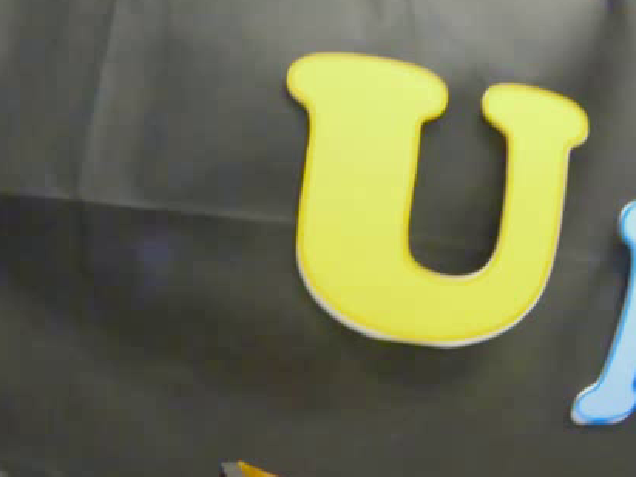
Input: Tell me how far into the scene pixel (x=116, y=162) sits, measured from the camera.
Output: About 53.5 cm.
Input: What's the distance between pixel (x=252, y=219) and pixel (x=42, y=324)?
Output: About 30.5 cm.
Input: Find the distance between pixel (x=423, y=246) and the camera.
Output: Maybe 54.0 cm.
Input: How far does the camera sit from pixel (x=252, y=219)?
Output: The depth is 53.5 cm.
